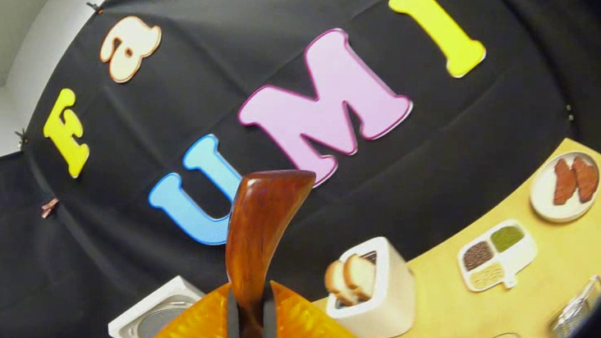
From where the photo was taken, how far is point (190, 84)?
26.01 inches

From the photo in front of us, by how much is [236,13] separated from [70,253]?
46.42 inches

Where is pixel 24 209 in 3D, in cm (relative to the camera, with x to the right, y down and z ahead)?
(-120.7, 22.4, 66.9)

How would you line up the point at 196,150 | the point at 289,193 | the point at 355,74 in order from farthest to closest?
the point at 196,150, the point at 355,74, the point at 289,193

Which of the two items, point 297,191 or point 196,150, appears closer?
point 297,191

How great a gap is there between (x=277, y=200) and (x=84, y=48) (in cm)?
109.5

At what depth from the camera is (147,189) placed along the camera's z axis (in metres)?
0.74

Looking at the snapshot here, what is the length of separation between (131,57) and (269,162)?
23.53 inches

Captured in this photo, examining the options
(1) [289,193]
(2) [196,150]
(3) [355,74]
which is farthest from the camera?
(2) [196,150]

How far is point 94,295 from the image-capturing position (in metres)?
0.74

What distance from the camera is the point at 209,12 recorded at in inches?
23.12

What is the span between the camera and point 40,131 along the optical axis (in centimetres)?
66.3

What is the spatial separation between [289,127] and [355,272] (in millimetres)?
416

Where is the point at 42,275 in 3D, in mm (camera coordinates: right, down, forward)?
(-1169, 602, 684)

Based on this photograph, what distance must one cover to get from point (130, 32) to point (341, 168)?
2.713ft

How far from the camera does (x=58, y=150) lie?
2.246ft

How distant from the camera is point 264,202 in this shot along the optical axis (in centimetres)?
10.4

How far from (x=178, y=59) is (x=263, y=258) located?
29.38 inches

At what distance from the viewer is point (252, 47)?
608mm

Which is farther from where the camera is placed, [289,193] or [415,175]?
[415,175]

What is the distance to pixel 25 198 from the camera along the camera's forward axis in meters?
0.67

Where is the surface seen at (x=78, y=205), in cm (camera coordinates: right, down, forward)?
(-80.9, 16.4, 71.3)

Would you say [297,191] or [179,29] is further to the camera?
[179,29]
